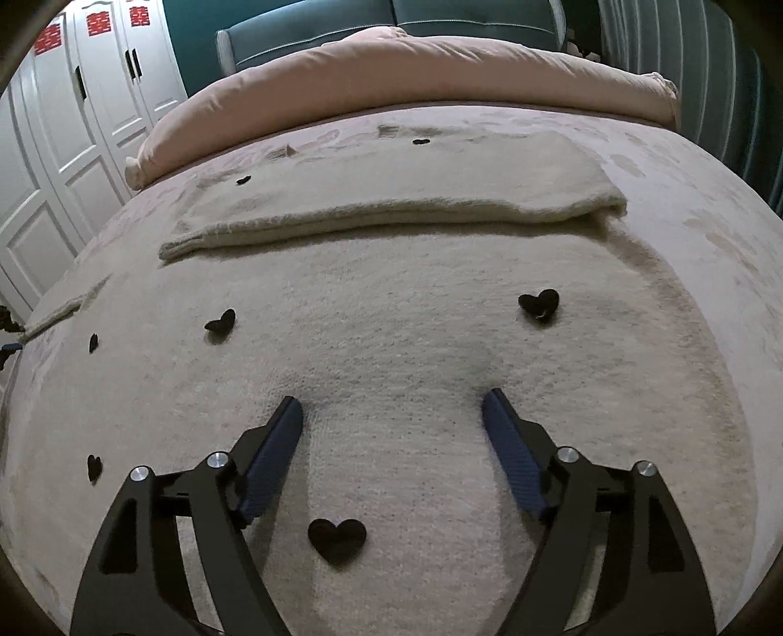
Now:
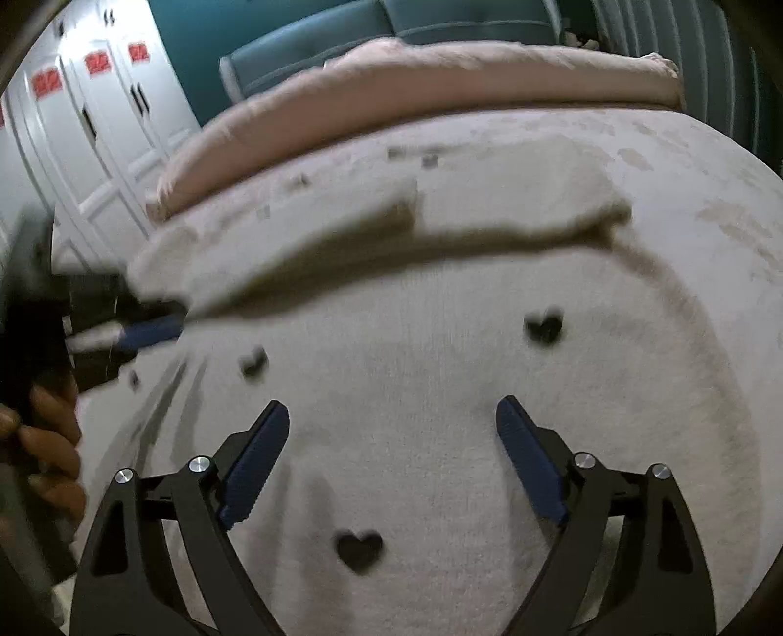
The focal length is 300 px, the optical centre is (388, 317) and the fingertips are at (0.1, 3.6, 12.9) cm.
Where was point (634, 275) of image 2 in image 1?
[628, 265]
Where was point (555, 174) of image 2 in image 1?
[550, 164]
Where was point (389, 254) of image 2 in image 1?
[376, 223]
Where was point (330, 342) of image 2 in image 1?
[308, 311]
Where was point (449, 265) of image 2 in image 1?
[440, 237]
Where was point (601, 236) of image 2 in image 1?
[595, 224]
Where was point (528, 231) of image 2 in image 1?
[522, 212]
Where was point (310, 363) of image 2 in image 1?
[285, 332]
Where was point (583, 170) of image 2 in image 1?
[578, 163]
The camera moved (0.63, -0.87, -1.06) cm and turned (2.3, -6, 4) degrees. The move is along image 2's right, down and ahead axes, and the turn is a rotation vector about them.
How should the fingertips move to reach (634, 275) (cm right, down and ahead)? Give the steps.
Match in image 1: (628, 265)
Lens distortion: significant, but it mostly cancels in the depth
Without the rotation = (628, 265) rotated by (-2.3, 6, -4) degrees = (678, 254)
Shift in x = 678 − 634 = 44 px
Pixels from centre = 678 − 388 = 290 px
Depth = (focal length × move right − pixels from centre × move ahead) ÷ shift = (300 × 0.63 − 290 × (-1.06)) ÷ 44 = (189 − (-307.4)) ÷ 44 = 496.4 ÷ 44 = 11.3 cm
Right of the camera ≈ 12.5 cm
Down from the camera ≈ -2.1 cm
Offset = (right, down, depth) − fingertips = (12.5, -2.1, 11.3) − (0.1, 3.6, 12.9) = (12.4, -5.7, -1.6) cm
Would the fingertips close on that exact spot? no
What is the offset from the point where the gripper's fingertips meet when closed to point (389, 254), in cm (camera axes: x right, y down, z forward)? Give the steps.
Match in image 1: (376, 223)
Lens distortion: too large to triangulate
Depth ≈ 18.8 cm
Right of the camera = (x − centre x) × depth ÷ focal length = (389 − 388) × 18.8 ÷ 300 = 0.1 cm
Down from the camera = (y − centre y) × depth ÷ focal length = (254 − 317) × 18.8 ÷ 300 = -3.9 cm
Offset = (right, down, depth) − fingertips = (0.1, -3.9, 18.8) − (0.1, 3.6, 12.9) = (0.0, -7.5, 5.9) cm
Would the fingertips close on that exact spot? no
